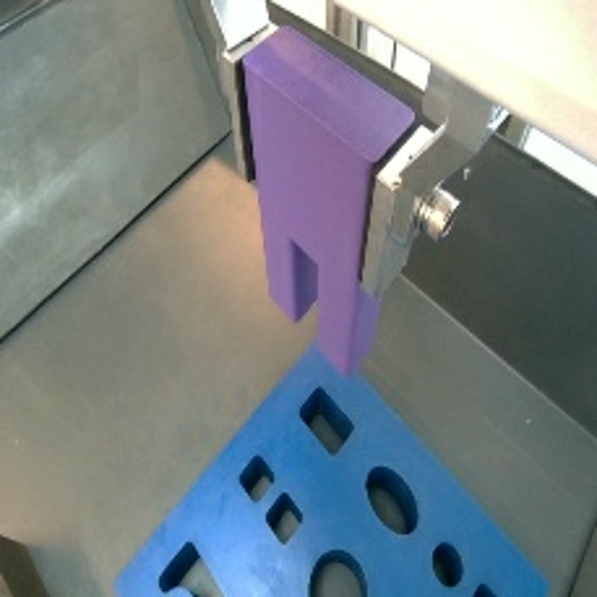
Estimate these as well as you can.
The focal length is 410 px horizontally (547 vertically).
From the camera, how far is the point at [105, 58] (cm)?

Approx. 49.1 centimeters.

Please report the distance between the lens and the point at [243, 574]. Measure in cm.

Approx. 30.3 centimeters.

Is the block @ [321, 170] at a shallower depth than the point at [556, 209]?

Yes.

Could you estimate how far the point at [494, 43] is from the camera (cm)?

Approx. 6.8 centimeters.

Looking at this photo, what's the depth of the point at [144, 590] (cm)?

Approx. 30.0 centimeters.

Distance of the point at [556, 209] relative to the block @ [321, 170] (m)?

Approx. 0.260 meters.

